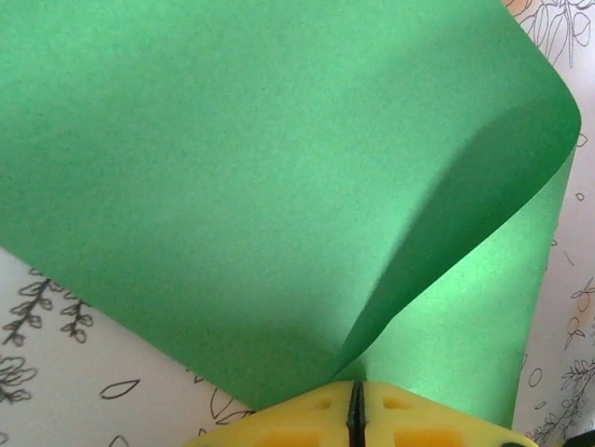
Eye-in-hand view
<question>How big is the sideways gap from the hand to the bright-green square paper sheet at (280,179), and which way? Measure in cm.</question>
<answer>1.4 cm to the left</answer>
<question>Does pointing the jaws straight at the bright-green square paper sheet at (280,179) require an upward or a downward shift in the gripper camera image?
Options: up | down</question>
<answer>up</answer>
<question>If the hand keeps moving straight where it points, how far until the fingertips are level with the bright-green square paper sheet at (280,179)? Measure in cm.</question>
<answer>0.6 cm</answer>
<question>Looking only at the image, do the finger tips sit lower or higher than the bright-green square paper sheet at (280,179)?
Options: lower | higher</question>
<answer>lower</answer>
